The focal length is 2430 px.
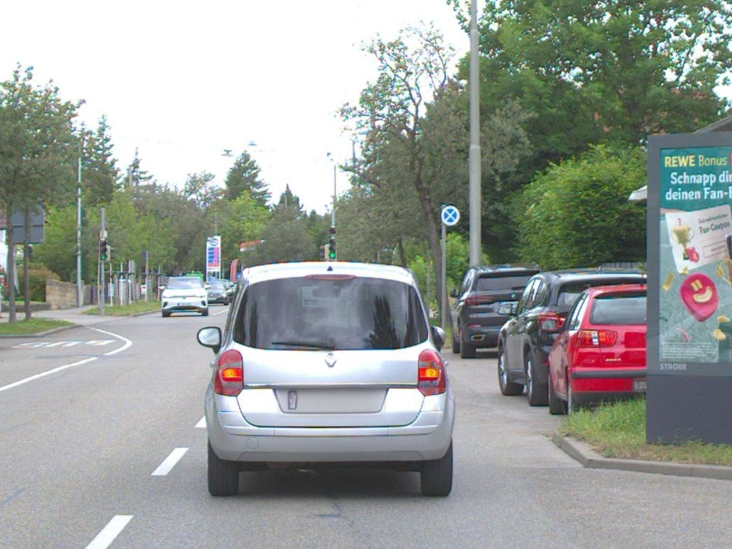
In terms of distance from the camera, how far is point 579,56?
6457 centimetres

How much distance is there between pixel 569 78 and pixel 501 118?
209 inches

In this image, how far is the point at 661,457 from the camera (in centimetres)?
1882

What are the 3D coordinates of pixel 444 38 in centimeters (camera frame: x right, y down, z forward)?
(199, -595, 6183)

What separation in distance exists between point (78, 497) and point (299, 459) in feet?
5.77

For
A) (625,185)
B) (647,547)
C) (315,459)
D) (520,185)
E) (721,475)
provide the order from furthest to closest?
1. (520,185)
2. (625,185)
3. (721,475)
4. (315,459)
5. (647,547)

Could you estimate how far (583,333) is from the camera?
86.0 ft

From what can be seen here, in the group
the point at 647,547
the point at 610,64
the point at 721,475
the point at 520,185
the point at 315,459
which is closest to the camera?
the point at 647,547

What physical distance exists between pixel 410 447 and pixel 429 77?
4556 centimetres

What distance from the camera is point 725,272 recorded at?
63.8 feet

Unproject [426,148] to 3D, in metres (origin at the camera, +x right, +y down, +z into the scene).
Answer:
(1.49, -3.09, 59.95)

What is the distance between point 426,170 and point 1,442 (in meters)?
39.5

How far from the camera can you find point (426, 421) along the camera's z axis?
15.4m

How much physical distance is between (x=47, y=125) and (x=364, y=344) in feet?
170

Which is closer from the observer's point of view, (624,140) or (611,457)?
(611,457)

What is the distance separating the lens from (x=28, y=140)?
66.6 metres

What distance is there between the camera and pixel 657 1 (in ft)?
214

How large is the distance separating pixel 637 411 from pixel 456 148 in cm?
3928

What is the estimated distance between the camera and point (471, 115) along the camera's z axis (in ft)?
197

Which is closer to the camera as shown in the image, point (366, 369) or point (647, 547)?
point (647, 547)

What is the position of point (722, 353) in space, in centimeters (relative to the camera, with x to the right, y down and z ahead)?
(285, 63, 1944)

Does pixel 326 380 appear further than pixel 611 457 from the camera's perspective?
No

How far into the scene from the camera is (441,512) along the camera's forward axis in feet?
50.4
